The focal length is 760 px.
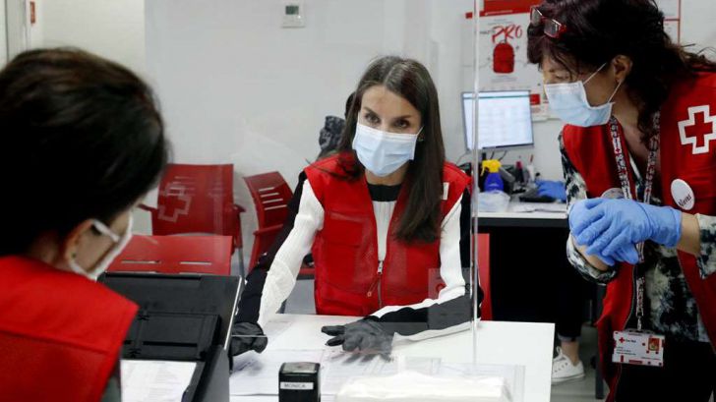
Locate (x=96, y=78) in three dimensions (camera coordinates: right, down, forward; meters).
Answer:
(-0.24, -0.11, 0.69)

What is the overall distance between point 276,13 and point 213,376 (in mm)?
1152

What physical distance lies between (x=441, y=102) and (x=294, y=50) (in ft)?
1.41

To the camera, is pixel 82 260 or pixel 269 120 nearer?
pixel 82 260

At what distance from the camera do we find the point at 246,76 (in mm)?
2059

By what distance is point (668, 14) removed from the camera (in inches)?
154

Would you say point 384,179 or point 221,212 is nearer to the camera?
point 384,179

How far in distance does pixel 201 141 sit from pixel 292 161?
309 millimetres

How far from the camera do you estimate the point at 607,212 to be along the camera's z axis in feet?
4.81

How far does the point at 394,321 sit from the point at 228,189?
2.40 feet

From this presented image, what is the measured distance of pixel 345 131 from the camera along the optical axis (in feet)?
6.06

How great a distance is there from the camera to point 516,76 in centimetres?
412

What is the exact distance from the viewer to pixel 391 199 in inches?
71.8

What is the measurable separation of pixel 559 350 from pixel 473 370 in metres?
2.03

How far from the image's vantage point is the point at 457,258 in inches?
70.3

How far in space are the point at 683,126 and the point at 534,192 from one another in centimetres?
222

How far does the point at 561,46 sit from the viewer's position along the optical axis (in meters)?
1.45

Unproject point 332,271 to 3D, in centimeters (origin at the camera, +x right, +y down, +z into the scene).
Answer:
(-6, 17, 186)

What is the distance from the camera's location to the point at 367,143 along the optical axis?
69.1 inches

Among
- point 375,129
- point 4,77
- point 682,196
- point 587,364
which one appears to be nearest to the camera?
point 4,77

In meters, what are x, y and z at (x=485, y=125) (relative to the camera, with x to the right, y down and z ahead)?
(0.65, -0.38, 3.87)

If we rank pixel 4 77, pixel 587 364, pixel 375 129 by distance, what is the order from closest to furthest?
pixel 4 77 → pixel 375 129 → pixel 587 364
